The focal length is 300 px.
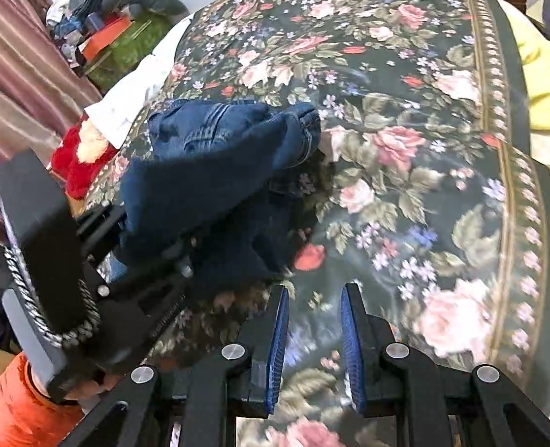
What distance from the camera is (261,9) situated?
54.8 centimetres

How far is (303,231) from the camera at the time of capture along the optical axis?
0.276m

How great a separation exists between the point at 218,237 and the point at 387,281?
0.136m

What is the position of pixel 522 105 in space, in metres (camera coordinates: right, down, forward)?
(0.270, -0.132, 0.232)

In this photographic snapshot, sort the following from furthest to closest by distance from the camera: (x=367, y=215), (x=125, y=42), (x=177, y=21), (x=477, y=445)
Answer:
(x=177, y=21), (x=125, y=42), (x=367, y=215), (x=477, y=445)

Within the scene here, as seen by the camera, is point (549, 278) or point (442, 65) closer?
point (549, 278)

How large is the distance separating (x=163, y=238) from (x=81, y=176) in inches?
24.88

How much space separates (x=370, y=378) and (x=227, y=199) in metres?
0.155

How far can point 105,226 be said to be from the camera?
0.198 metres

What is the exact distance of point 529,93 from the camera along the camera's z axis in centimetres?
22.9

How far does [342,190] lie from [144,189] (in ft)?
0.605

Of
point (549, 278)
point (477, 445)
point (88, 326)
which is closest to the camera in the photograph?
point (477, 445)

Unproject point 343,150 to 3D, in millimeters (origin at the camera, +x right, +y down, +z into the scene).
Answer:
(66, -71, 283)

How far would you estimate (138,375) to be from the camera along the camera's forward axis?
0.070 m

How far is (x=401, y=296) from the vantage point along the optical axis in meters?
0.212

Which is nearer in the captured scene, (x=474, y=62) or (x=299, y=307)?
(x=299, y=307)

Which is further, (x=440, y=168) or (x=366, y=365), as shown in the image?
(x=440, y=168)

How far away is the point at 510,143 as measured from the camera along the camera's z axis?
0.239 m

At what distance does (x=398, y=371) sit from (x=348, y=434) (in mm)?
148

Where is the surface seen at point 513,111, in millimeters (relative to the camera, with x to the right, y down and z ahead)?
(259, -124, 239)

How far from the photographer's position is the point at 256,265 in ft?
0.794

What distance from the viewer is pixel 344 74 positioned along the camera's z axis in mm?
306

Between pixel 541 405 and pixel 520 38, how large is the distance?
42.0 centimetres
